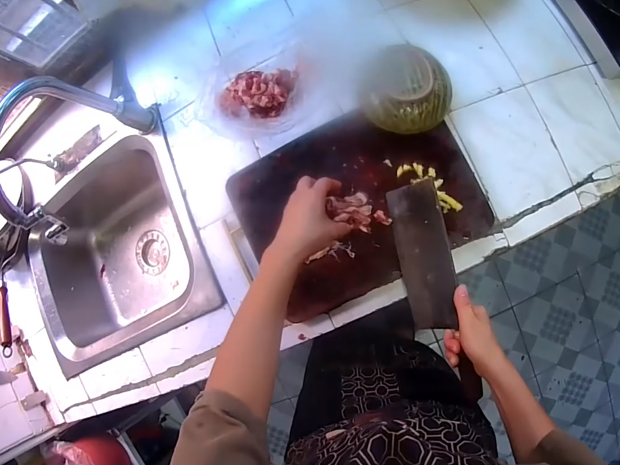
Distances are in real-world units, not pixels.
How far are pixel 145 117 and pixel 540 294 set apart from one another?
133.3cm

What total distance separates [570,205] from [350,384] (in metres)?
0.484

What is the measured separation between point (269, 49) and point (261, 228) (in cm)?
32.2

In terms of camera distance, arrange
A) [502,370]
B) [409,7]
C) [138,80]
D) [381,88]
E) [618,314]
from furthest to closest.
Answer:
1. [618,314]
2. [138,80]
3. [409,7]
4. [381,88]
5. [502,370]

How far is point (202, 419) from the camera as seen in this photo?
0.328 meters

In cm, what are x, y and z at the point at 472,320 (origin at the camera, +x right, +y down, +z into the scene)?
(19.9, 10.8, 42.0)

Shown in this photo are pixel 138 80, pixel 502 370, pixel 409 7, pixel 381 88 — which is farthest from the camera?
pixel 138 80

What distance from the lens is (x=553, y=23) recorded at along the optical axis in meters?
0.498

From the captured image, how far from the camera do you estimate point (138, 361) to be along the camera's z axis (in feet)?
2.127

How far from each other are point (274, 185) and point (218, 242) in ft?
0.453

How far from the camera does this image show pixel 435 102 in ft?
1.632

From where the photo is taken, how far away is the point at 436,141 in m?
0.523

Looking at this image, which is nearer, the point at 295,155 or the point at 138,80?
the point at 295,155

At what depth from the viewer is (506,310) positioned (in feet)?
3.882

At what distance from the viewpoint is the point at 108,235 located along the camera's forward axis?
897mm

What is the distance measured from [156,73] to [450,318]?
0.693m

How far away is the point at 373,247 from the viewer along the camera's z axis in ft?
1.765

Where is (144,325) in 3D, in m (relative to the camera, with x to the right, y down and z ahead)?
(-0.324, 0.171, 0.654)

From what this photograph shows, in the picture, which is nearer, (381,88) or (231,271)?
(381,88)

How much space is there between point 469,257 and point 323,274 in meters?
0.226

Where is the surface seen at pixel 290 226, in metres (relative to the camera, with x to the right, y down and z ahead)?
(-0.023, -0.007, 0.451)

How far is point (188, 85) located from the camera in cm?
64.9

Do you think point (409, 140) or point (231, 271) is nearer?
point (409, 140)
